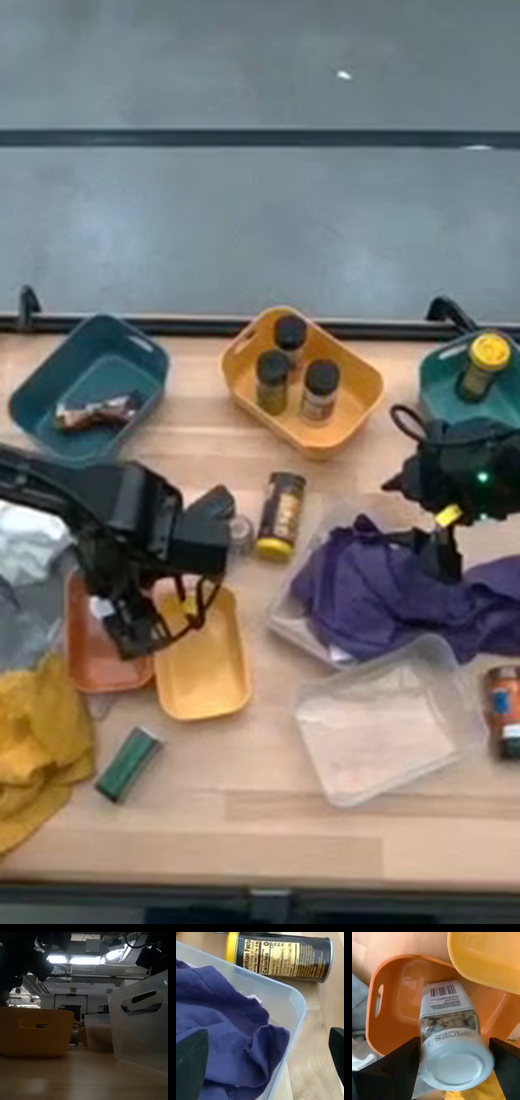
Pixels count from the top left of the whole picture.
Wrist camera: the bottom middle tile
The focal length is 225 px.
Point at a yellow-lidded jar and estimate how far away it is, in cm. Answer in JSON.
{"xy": [283, 953], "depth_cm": 22.7}
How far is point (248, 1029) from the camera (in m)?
0.192
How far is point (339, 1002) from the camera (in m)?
0.254
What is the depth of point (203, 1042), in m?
0.095
